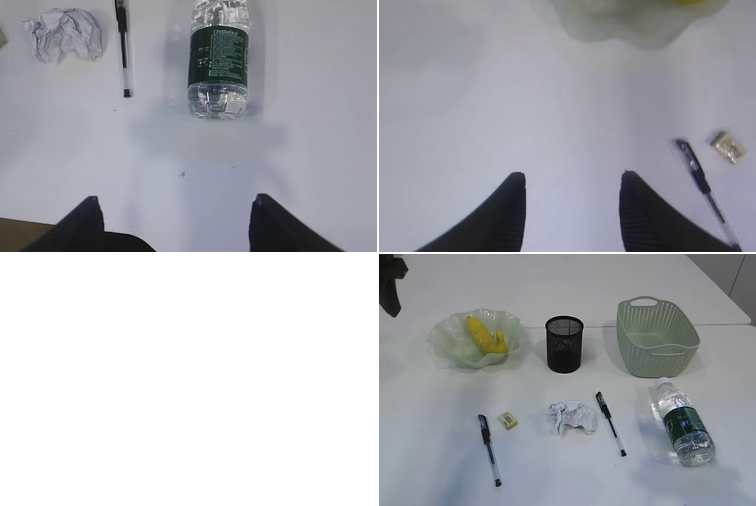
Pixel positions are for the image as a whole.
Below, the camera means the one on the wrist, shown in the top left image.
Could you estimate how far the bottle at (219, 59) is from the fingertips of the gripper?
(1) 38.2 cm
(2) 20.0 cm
(2)
